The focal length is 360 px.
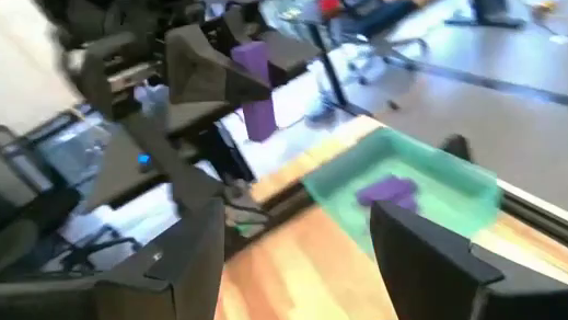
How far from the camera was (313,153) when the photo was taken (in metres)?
0.807

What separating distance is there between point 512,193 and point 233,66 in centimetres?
42.4

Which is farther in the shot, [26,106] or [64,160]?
[64,160]

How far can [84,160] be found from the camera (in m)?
2.994

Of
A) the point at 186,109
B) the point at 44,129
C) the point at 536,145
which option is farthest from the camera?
the point at 44,129

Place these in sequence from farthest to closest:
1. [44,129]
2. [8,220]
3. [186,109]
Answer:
[44,129] > [8,220] > [186,109]

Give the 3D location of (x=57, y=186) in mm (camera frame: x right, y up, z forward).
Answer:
(-1551, -183, 2383)

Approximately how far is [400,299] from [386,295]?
40.7cm

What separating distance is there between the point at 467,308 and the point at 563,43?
9.824ft

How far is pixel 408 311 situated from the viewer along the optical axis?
8.7cm

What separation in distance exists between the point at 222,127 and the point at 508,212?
0.754 meters

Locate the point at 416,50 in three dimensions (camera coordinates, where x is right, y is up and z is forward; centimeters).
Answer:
(114.4, 94.4, 307.0)

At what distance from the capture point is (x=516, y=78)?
2.239 metres

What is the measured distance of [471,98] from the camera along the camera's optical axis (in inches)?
89.59

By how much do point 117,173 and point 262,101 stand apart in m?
0.935

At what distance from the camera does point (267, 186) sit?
30.34 inches

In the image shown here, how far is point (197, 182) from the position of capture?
58.2 centimetres

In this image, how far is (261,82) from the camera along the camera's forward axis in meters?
0.259

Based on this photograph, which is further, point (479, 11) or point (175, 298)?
point (479, 11)

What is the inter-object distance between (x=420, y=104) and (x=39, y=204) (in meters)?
2.588

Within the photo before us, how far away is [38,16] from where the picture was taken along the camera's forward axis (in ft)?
8.215

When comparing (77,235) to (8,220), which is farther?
(77,235)

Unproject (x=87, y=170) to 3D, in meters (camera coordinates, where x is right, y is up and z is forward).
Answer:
(-1.709, -0.090, 3.028)
